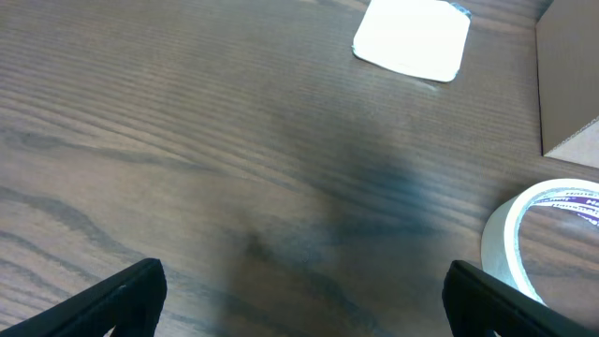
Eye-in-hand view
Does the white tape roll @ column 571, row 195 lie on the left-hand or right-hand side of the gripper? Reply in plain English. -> The lateral correction needed for the white tape roll @ column 571, row 195 is to the right.
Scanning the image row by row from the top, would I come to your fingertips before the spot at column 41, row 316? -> Yes.
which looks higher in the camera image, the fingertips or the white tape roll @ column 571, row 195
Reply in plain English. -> The white tape roll @ column 571, row 195 is higher in the camera image.
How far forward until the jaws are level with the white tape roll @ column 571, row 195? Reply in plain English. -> The fingertips would draw even with the white tape roll @ column 571, row 195 after a forward move of 76 millimetres.
